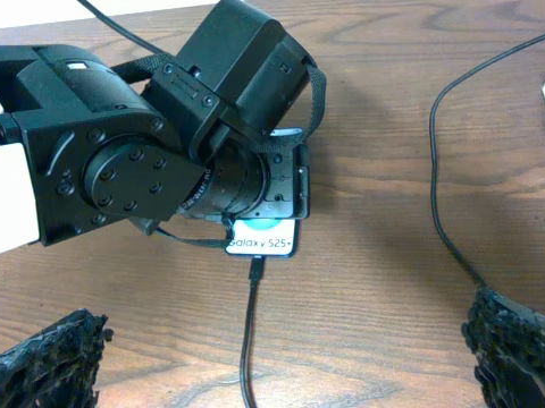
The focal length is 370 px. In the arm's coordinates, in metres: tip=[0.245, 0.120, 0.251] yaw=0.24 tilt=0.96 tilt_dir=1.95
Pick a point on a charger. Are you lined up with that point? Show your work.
Charger: pixel (257, 269)
Where the gripper would land, going straight down: (328, 390)
Gap right in the image ≈ -0.063 m
Gap up in the image ≈ 0.110 m
Image right, in the arm's axes = (cos(yaw), sin(yaw)) = (cos(0.24), sin(0.24)) = (0.971, 0.238)
Image up, in the arm's axes = (-sin(yaw), cos(yaw)) = (-0.238, 0.971)
Move = gap right × image right + gap up × image up = -0.063 × (0.971, 0.238) + 0.110 × (-0.238, 0.971) = (-0.087, 0.092) m
New position = tip + move = (0.245, 0.120) + (-0.087, 0.092) = (0.158, 0.212) m
Length of the move = √((-0.087)² + 0.092²) = 0.127 m
Lined up (within 0.02 m)? 0.127 ≥ 0.02, so no
